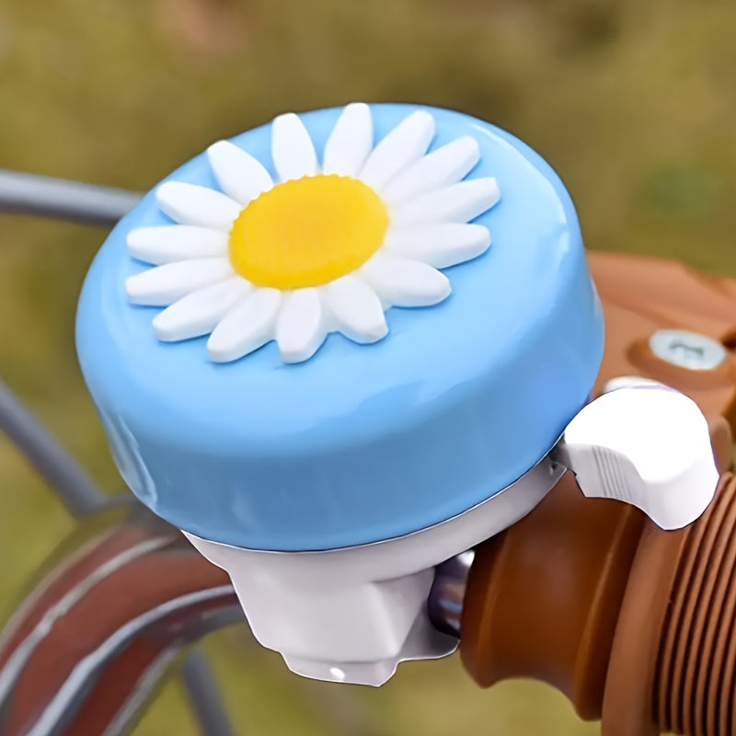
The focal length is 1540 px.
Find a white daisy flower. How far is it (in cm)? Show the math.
Position in the image: (311, 235)
Edge pixels: (129, 296), (493, 180)
Span in pixels = √((493 − 129)² + (296 − 180)²) = 382 px
Actual span ≈ 4.0 cm
Depth = focal length × actual span ÷ span in pixels = 1540 × 4.0 ÷ 382 = 16.1 cm
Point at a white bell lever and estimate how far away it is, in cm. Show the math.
Position in the image: (644, 453)
Edge pixels: (574, 418), (714, 489)
Span in pixels = √((714 − 574)² + (489 − 418)²) = 157 px
Actual span ≈ 1.5 cm
Depth = focal length × actual span ÷ span in pixels = 1540 × 1.5 ÷ 157 = 14.7 cm
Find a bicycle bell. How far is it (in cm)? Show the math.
Position in the image: (362, 371)
Edge pixels: (91, 270), (707, 500)
Span in pixels = √((707 − 91)² + (500 − 270)²) = 658 px
Actual span ≈ 6.7 cm
Depth = focal length × actual span ÷ span in pixels = 1540 × 6.7 ÷ 658 = 15.7 cm
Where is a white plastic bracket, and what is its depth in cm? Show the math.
Position in the image: (364, 590)
Edge pixels: (254, 634), (563, 471)
Span in pixels = √((563 − 254)² + (634 − 471)²) = 349 px
Actual span ≈ 3.7 cm
Depth = focal length × actual span ÷ span in pixels = 1540 × 3.7 ÷ 349 = 16.3 cm
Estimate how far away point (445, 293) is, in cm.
15.3
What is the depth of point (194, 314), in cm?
15.8
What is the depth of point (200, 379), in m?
0.154
